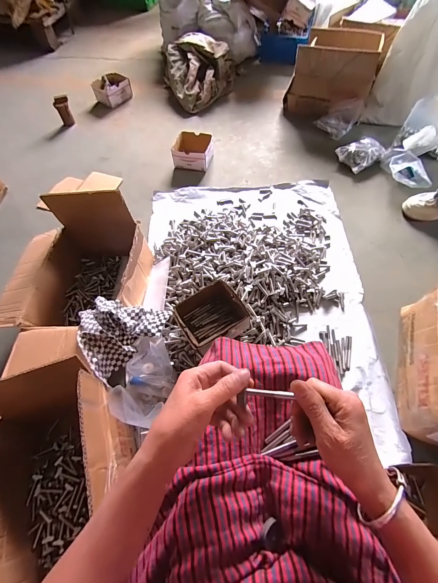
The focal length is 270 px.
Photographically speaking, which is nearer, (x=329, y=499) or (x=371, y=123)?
(x=329, y=499)

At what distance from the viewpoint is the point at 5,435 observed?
22.93 inches

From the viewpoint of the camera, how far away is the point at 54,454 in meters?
0.664

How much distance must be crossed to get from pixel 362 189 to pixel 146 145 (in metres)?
0.981

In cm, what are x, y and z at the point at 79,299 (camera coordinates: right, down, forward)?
(-43.0, 2.5, 84.6)

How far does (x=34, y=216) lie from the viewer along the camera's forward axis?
1.122m

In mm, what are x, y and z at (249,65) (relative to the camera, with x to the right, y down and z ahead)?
(189, -1380, 1669)

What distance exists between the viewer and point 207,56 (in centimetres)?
142.7

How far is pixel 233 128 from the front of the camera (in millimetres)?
1329

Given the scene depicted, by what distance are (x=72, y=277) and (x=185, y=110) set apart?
1.102 meters

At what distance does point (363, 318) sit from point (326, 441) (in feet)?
2.177

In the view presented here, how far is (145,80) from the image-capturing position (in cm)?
163.7

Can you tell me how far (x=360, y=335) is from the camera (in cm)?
79.9

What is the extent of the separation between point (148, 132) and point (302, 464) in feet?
4.877

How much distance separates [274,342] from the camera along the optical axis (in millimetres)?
764

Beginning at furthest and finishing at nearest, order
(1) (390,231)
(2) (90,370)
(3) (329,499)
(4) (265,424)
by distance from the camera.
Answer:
(1) (390,231)
(2) (90,370)
(4) (265,424)
(3) (329,499)

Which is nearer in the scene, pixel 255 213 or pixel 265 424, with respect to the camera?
pixel 265 424

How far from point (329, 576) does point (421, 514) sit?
0.461 m

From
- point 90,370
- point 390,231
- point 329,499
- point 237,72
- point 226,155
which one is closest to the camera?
point 329,499

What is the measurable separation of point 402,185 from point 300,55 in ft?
2.443

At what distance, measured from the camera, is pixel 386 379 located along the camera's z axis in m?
0.730

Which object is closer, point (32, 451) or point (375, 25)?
point (32, 451)

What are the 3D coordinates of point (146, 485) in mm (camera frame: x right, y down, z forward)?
(-66, 175, 247)
